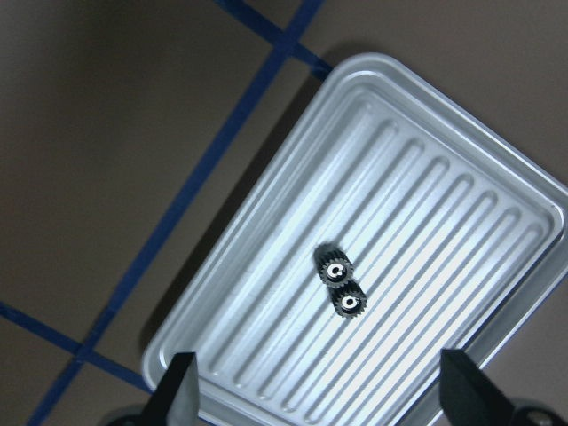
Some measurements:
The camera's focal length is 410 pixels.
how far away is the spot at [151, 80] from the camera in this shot 23.6 centimetres
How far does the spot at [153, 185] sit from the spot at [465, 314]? 22.3 centimetres
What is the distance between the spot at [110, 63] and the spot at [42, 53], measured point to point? 3.8 centimetres
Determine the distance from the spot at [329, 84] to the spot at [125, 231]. 15.2 centimetres
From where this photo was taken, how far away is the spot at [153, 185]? 25.2 centimetres
